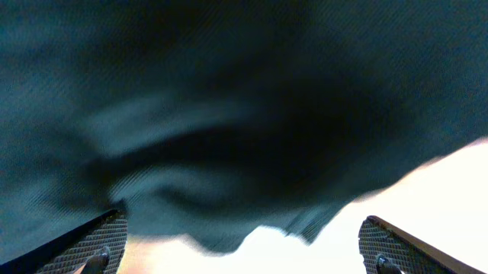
Find: distance between gripper tips and the black fabric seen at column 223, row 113.
Answer:
4.5 centimetres
